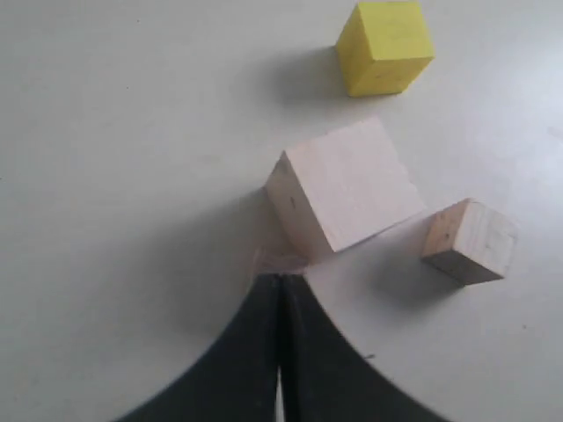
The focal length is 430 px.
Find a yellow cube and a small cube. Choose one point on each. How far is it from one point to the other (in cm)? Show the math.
Yellow cube: at (383, 46), depth ≈ 36.8 cm
Small cube: at (470, 245), depth ≈ 33.9 cm
Offset in the image plane ≈ 17.6 cm
Depth offset = 36.8 − 33.9 = 2.9 cm
Straight-line distance = √(offset in the image plane² + depth offset²) = √(17.6² + 2.9²) = 17.8 cm
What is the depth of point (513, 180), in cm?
42.9
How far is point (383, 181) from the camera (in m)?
0.307
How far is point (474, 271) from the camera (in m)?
0.350
